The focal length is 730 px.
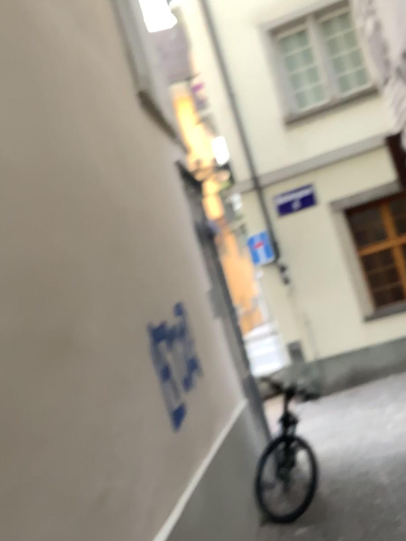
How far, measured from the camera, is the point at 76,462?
2327 mm

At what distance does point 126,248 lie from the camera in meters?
4.08

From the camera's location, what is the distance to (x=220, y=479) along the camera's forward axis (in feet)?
15.4

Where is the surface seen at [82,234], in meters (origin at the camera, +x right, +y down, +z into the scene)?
(-0.53, -0.16, 3.23)

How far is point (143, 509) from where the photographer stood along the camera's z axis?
2.92 m

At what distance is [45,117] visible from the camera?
318cm

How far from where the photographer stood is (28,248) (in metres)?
2.48

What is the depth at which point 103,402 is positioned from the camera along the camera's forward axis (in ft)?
9.19

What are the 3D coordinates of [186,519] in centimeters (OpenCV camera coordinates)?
(-8, 118, 343)

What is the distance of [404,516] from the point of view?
4730 millimetres

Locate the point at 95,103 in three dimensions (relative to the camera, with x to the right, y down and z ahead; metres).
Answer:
(-0.65, -1.02, 4.52)

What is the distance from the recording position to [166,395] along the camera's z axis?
4.11 metres
